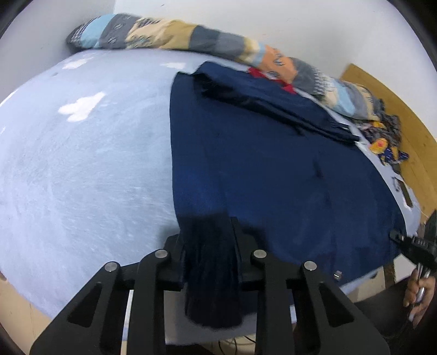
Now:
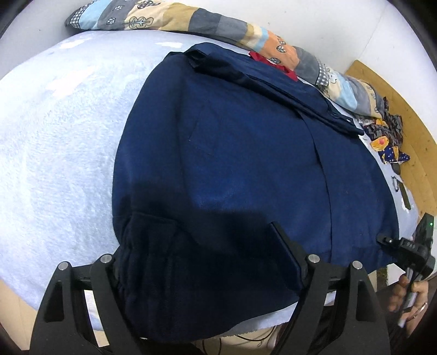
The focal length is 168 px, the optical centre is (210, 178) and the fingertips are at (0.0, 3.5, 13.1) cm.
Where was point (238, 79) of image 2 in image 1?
[243, 102]
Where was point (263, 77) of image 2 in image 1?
[264, 96]
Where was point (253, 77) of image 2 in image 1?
[255, 98]
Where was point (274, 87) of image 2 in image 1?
[275, 105]
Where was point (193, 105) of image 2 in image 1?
[206, 131]
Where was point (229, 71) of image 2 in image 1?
[234, 96]
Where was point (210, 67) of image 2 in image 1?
[217, 92]
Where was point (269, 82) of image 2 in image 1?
[270, 100]
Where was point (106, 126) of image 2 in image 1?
[132, 157]
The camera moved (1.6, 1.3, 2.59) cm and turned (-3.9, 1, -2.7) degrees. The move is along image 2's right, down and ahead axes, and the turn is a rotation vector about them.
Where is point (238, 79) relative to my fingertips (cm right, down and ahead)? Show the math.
Same point in image 1: (243, 102)
Lens distortion: too large to triangulate
Estimated depth ≈ 23.1 cm
Right of the camera ≈ 4.5 cm
Down from the camera ≈ -15.7 cm
Offset = (right, down, depth) − fingertips = (4.5, -15.7, 23.1) − (0.0, 3.5, 13.1) = (4.5, -19.2, 10.0) cm
Between the fingers? no
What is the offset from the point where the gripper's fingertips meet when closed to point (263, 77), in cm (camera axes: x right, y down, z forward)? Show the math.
Same point in image 1: (264, 96)
Lens distortion: too large to triangulate
Estimated depth ≈ 25.2 cm
Right of the camera ≈ 9.5 cm
Down from the camera ≈ -18.2 cm
Offset = (right, down, depth) − fingertips = (9.5, -18.2, 25.2) − (0.0, 3.5, 13.1) = (9.5, -21.7, 12.1) cm
Between the fingers? no
